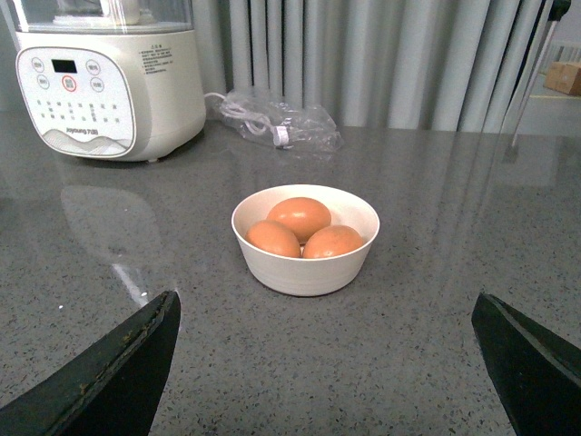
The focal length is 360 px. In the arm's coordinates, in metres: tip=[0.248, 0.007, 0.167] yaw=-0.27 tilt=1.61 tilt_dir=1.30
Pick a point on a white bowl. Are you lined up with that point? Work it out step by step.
White bowl: pixel (310, 272)
Spot straight below the gripper: below the picture
Gap right in the picture ≈ 0.003 m
Gap up in the picture ≈ 0.126 m
Picture right, in the arm's axes = (cos(yaw), sin(yaw)) = (cos(-0.27), sin(-0.27)) = (0.964, -0.267)
Picture up, in the arm's axes = (-sin(yaw), cos(yaw)) = (0.267, 0.964)
Move = gap right * picture right + gap up * picture up = 0.003 * (0.964, -0.267) + 0.126 * (0.267, 0.964) = (0.037, 0.121) m
New position = tip + move = (0.248, 0.007) + (0.037, 0.121) = (0.285, 0.128) m
Length of the move = sqrt(0.037^2 + 0.121^2) = 0.127 m
Lined up (within 0.02 m)? 0.127 >= 0.02, so no
